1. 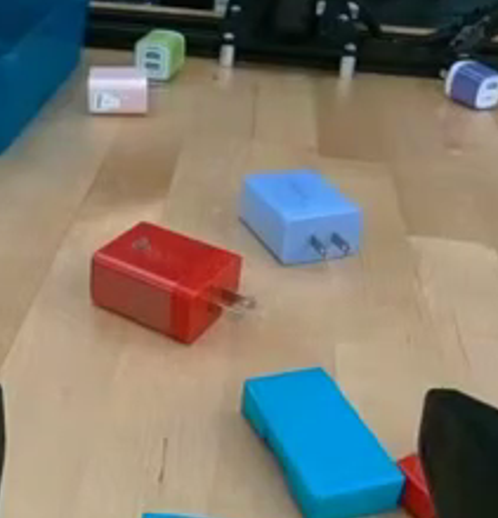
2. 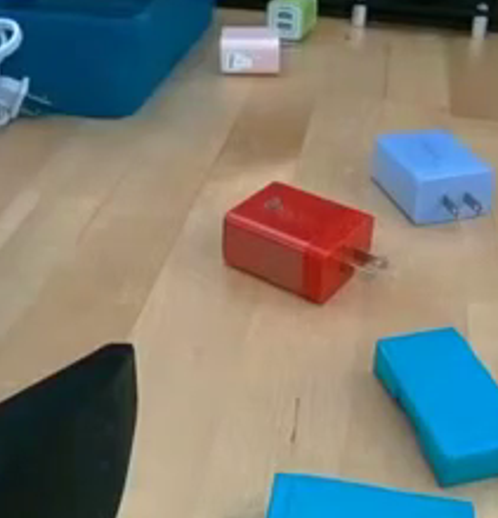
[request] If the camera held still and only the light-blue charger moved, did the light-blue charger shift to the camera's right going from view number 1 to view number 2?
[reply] yes
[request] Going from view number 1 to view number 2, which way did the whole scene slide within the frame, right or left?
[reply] right
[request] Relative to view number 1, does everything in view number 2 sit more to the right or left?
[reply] right
